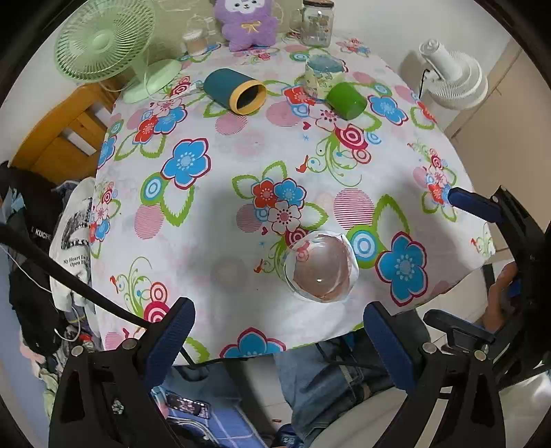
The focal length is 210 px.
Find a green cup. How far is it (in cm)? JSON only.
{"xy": [347, 101], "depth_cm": 26.0}
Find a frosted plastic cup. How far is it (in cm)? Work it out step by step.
Location: (320, 268)
Edge pixels: (315, 301), (328, 231)
Size in pixels = sqrt((328 - 315)**2 + (301 - 231)**2) = 71 px
Actual size ~ 6.0 cm
Distance = focal length * actual size / size in pixels = 210 * 6.0 / 71 = 17.7 cm
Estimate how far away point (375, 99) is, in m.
0.310
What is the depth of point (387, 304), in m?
0.236
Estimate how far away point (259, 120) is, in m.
0.302
